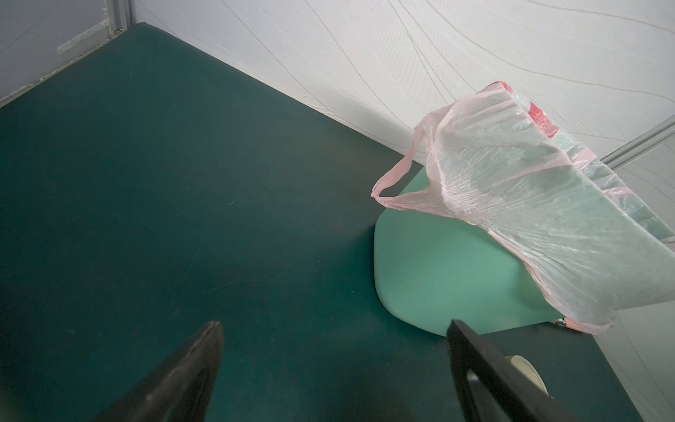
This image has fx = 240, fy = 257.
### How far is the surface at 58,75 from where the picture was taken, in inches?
12.1 inches

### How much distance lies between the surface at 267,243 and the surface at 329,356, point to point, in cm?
14.7 centimeters

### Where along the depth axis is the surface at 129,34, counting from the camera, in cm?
40.6 centimeters

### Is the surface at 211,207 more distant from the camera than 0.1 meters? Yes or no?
yes

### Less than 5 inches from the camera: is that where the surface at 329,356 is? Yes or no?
no

